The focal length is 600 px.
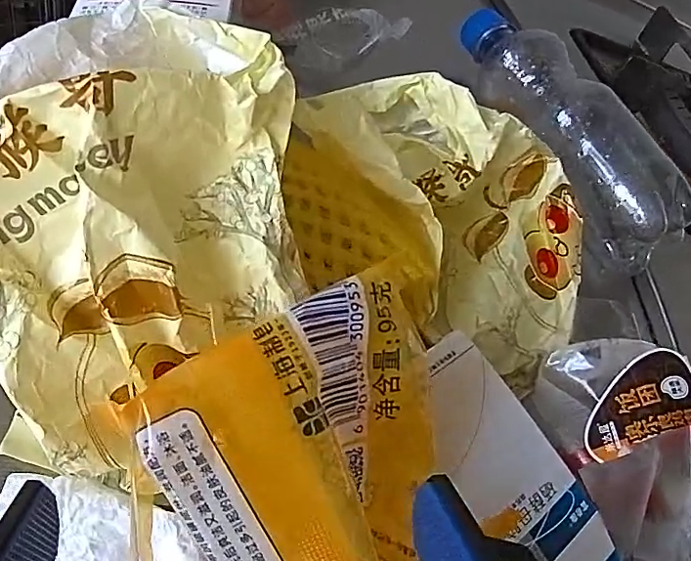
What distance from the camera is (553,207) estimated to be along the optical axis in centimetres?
21.8

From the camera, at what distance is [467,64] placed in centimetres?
34.9

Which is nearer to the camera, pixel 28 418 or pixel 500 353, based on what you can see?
pixel 28 418

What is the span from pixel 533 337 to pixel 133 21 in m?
0.167

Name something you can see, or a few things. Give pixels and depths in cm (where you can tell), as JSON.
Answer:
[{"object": "white box", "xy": [514, 475], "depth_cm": 15.5}, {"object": "orange plastic wrapper", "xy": [299, 504], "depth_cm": 10.7}, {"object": "empty clear bottle", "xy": [583, 133]}, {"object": "crumpled yellow bag", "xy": [84, 192], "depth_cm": 11.5}]

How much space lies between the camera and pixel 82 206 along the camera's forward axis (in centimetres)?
11.6

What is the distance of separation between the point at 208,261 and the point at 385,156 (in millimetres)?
72

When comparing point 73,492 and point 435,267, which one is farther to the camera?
point 435,267

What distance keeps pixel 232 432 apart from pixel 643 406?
0.438 ft

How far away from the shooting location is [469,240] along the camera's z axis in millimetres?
221

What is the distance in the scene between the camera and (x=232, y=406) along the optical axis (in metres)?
0.108

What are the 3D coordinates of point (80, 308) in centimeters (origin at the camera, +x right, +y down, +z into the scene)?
(-5.8, 0.6, 12.4)

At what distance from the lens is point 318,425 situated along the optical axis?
11.0 centimetres

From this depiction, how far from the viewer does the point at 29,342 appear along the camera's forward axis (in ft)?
0.400

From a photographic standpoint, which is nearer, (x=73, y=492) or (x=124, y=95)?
(x=124, y=95)

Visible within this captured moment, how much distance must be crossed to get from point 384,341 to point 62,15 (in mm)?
217

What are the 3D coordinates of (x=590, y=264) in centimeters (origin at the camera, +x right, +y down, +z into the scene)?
(12.4, -1.0, 28.4)

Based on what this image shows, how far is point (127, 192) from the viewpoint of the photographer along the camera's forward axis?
0.121 metres
